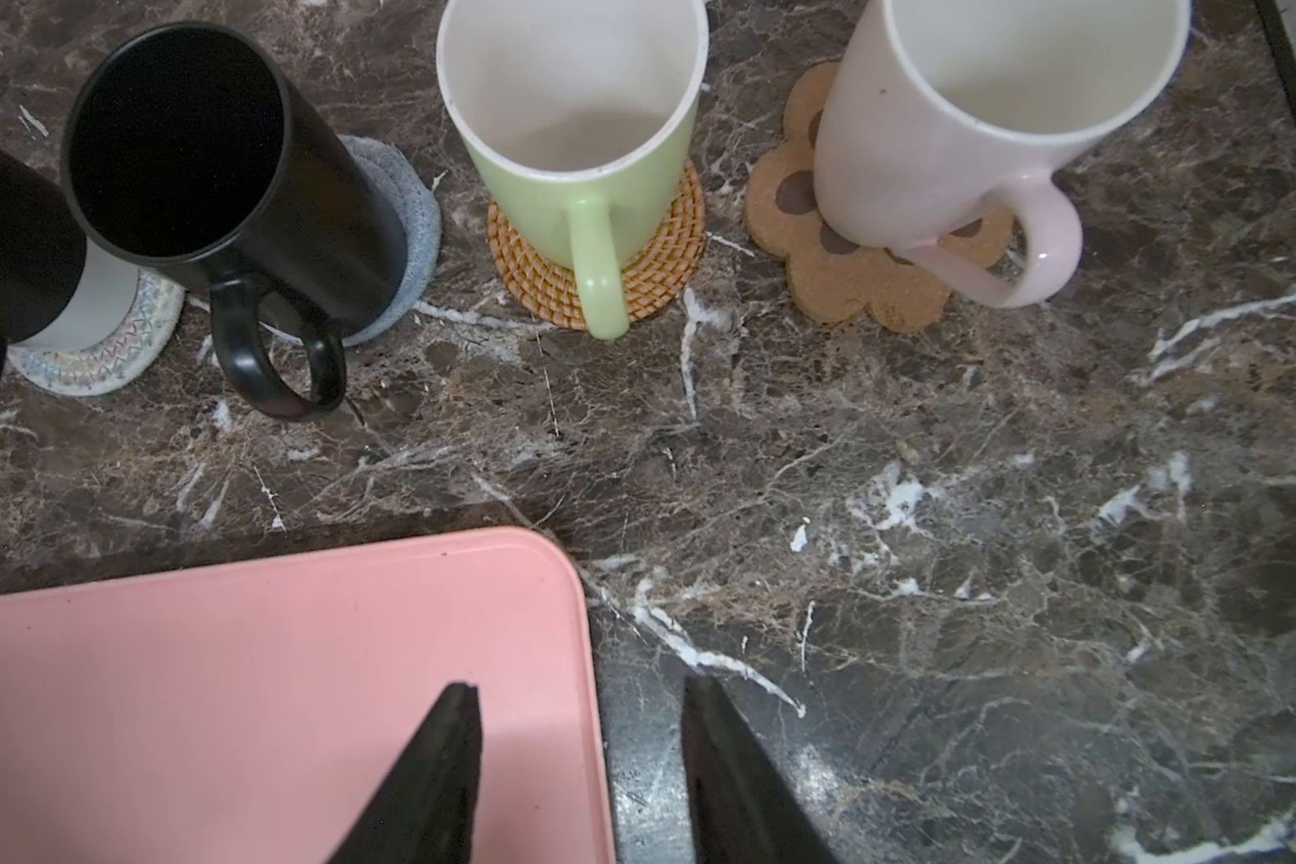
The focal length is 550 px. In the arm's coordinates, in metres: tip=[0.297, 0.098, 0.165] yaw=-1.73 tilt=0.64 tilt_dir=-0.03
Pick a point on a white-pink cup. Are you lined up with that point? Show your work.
White-pink cup: pixel (989, 80)
Going straight down, the gripper lands at: (615, 583)
Gap right in the picture: about 0.145 m
Gap up in the picture: about 0.183 m
Picture right, in the arm's axes = (cos(yaw), sin(yaw)) = (cos(-1.73), sin(-1.73)) = (-0.159, -0.987)
Picture up, in the arm's axes = (-sin(yaw), cos(yaw)) = (0.987, -0.159)
Move = gap right * picture right + gap up * picture up = 0.145 * (-0.159, -0.987) + 0.183 * (0.987, -0.159) = (0.158, -0.172) m
Target = tip + move = (0.297, 0.098) + (0.158, -0.172) = (0.455, -0.074) m
Distance to move = sqrt(0.158^2 + (-0.172)^2) = 0.234 m
Lined up (within 0.02 m)? 0.234 >= 0.02, so no
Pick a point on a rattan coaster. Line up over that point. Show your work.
Rattan coaster: pixel (674, 251)
Going straight down, the gripper lands at: (615, 583)
Gap right in the picture: about 0.028 m
Gap up in the picture: about 0.144 m
Picture right, in the arm's axes = (cos(yaw), sin(yaw)) = (cos(-1.73), sin(-1.73)) = (-0.159, -0.987)
Picture up, in the arm's axes = (-sin(yaw), cos(yaw)) = (0.987, -0.159)
Move = gap right * picture right + gap up * picture up = 0.028 * (-0.159, -0.987) + 0.144 * (0.987, -0.159) = (0.138, -0.051) m
Target = tip + move = (0.297, 0.098) + (0.138, -0.051) = (0.435, 0.047) m
Distance to move = sqrt(0.138^2 + (-0.051)^2) = 0.147 m
Lined up before moving (within 0.02 m)? 0.147 >= 0.02, so no
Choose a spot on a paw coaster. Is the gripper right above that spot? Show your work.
Paw coaster: pixel (842, 276)
Going straight down, the gripper lands at: (615, 583)
Gap right in the picture: about 0.105 m
Gap up in the picture: about 0.131 m
Picture right, in the arm's axes = (cos(yaw), sin(yaw)) = (cos(-1.73), sin(-1.73)) = (-0.159, -0.987)
Picture up, in the arm's axes = (-sin(yaw), cos(yaw)) = (0.987, -0.159)
Move = gap right * picture right + gap up * picture up = 0.105 * (-0.159, -0.987) + 0.131 * (0.987, -0.159) = (0.113, -0.124) m
Target = tip + move = (0.297, 0.098) + (0.113, -0.124) = (0.410, -0.026) m
Distance to move = sqrt(0.113^2 + (-0.124)^2) = 0.168 m
Lined up (within 0.02 m)? 0.168 >= 0.02, so no
